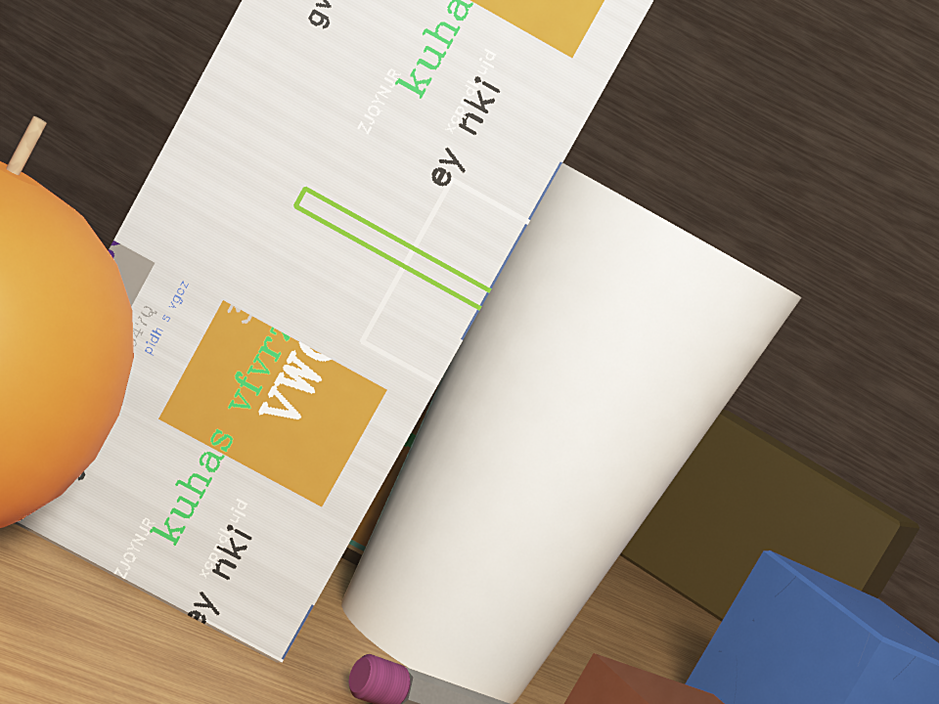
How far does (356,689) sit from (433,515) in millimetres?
52

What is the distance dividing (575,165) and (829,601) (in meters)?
2.537

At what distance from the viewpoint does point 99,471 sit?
36.6cm

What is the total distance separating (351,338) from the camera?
1.193 feet

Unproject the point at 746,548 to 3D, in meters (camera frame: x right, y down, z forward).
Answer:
(0.099, 0.070, 0.674)

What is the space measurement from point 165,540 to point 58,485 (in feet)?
0.169

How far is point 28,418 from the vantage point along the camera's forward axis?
0.302 meters

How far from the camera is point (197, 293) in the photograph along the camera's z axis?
1.187 feet

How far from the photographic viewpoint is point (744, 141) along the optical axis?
2942 mm

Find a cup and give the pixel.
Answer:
[556, 434]

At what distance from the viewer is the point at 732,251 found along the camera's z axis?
294.6 centimetres

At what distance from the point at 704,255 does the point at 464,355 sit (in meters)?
0.060

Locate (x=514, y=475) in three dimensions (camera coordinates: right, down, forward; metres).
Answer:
(0.010, 0.027, 0.407)

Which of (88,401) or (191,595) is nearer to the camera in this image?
(88,401)

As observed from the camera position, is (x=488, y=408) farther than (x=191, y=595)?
Yes

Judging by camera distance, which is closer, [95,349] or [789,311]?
[95,349]

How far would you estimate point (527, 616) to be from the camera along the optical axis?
41.6cm

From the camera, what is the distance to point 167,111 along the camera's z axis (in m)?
3.157
